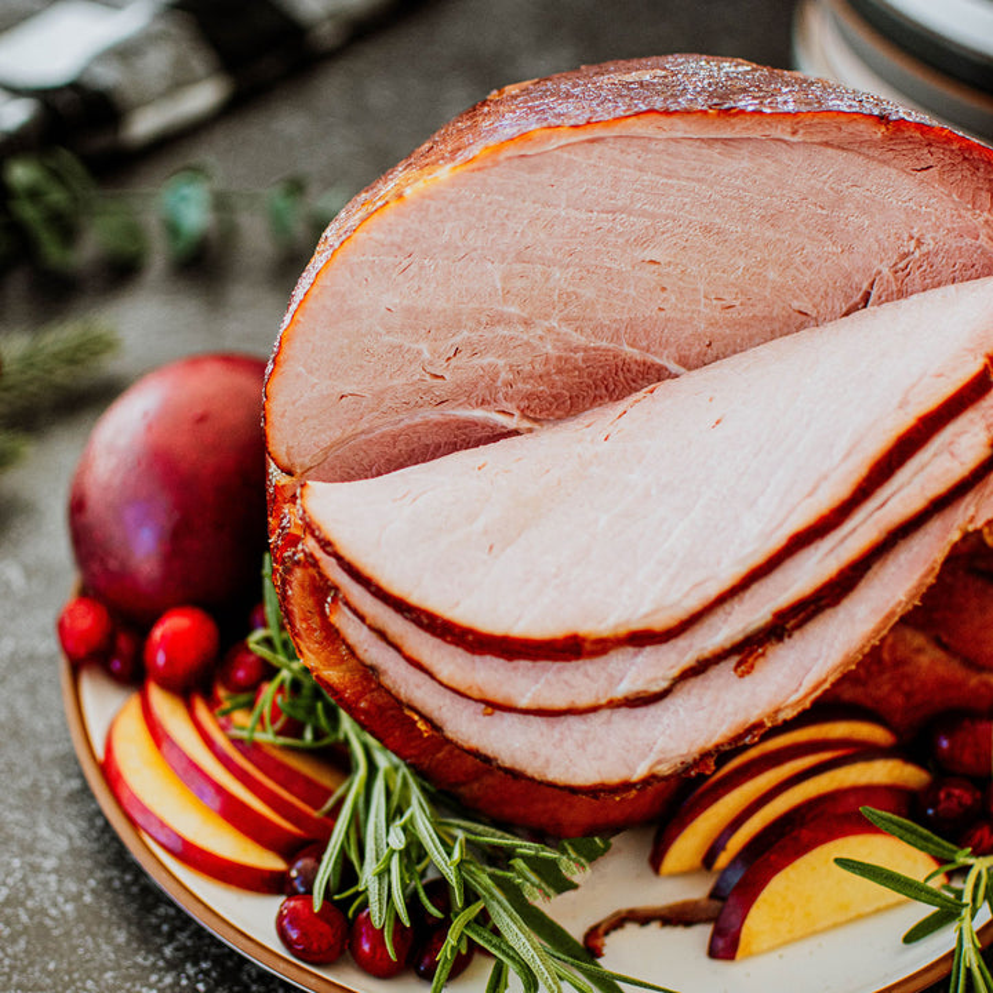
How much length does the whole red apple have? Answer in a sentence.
That's around 7.1 centimetres.
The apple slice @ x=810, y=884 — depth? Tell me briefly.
About 37.2 centimetres from the camera.
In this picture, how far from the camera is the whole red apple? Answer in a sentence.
It's roughly 43.0 centimetres from the lens.
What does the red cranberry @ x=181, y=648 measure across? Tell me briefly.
About 1.8 centimetres, judging by the image.
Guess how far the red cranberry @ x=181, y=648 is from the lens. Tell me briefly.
41.4 centimetres.
